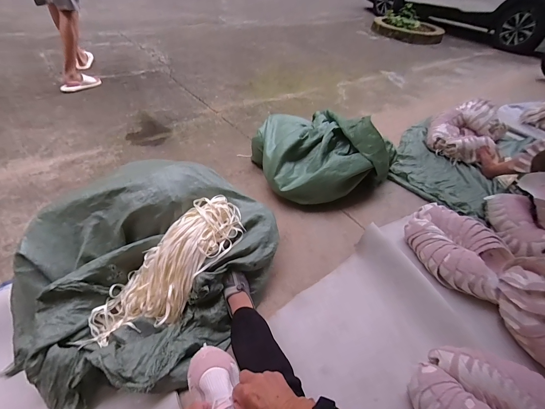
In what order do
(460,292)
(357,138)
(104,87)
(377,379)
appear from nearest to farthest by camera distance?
(377,379) → (460,292) → (357,138) → (104,87)

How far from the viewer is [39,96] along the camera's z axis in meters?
1.989

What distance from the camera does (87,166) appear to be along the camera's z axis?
1.468 m

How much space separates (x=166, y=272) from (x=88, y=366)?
0.916 ft

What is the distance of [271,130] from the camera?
4.759 ft

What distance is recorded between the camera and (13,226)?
3.723 feet

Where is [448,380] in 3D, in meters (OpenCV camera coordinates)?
(0.480, 0.480, 0.761)

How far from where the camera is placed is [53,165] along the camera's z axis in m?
1.417

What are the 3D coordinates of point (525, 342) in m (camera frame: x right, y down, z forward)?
(0.847, 0.460, 0.936)

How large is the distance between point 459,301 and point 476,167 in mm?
1173

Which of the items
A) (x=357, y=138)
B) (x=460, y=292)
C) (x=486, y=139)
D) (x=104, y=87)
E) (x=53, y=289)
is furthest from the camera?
(x=104, y=87)

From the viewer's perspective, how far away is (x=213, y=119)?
78.25 inches

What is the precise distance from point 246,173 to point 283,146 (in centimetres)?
30.2

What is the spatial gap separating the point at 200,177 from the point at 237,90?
5.836 ft

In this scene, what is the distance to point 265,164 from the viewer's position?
134.7 cm

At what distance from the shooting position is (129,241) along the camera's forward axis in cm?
87.6

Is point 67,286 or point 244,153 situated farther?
point 244,153

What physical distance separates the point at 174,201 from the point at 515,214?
1.454 metres

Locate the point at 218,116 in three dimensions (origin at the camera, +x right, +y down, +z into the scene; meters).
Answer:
(-0.393, -0.635, 2.025)

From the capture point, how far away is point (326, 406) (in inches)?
15.07

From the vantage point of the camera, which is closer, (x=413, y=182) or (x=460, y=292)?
(x=460, y=292)

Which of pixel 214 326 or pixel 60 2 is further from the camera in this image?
pixel 60 2

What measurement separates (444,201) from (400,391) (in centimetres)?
101.7
